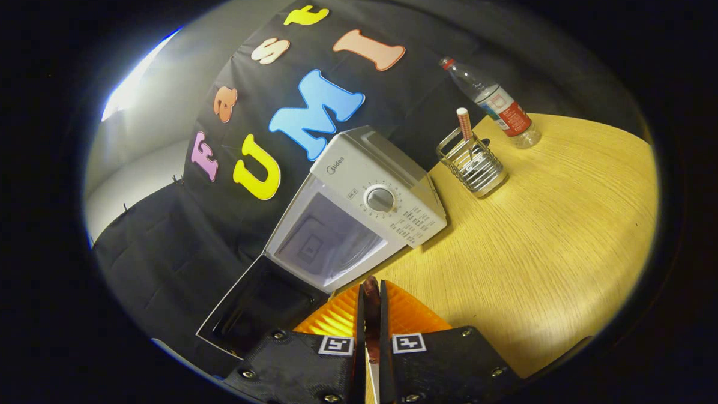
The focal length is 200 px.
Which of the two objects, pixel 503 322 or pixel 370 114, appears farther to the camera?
pixel 370 114

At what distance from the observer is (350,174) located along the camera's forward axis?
0.278 metres

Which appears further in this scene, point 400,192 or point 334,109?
point 334,109

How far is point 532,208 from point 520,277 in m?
0.101

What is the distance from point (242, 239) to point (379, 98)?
1159mm

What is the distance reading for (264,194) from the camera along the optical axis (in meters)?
0.915

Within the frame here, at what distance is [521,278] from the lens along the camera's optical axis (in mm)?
128

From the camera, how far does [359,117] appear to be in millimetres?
652

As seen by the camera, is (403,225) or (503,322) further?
(403,225)

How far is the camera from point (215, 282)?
844 millimetres

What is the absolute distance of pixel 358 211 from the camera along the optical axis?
0.328 metres

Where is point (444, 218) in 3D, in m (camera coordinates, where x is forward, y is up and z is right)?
(0.295, -0.030, 0.137)

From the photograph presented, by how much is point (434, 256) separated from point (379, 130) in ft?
1.752

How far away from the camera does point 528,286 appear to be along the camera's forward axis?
0.378 feet

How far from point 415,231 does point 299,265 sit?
328 mm

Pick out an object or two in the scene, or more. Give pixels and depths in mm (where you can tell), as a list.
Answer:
- clear water bottle (499,105)
- wooden table (553,240)
- white microwave (397,186): 273 mm
- wire holder (475,165)
- striped stick (464,123): 205 mm

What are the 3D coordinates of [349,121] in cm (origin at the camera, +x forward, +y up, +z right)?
(66.8, 33.9, -3.8)

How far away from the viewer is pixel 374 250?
15.35 inches
